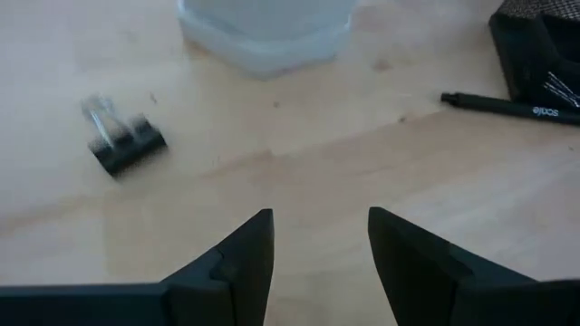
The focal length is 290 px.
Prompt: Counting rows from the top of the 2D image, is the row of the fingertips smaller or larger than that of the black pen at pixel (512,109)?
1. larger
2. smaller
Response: 1.

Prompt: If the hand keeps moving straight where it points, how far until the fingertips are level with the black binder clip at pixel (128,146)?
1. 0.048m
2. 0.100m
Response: 1.

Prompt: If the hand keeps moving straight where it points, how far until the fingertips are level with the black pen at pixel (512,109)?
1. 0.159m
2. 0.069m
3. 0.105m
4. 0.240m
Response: 3.

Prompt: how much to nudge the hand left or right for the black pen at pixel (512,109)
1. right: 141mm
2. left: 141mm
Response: 1.

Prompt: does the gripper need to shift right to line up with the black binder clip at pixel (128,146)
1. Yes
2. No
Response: 2.

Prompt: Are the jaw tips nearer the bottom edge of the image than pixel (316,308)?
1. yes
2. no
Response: 2.

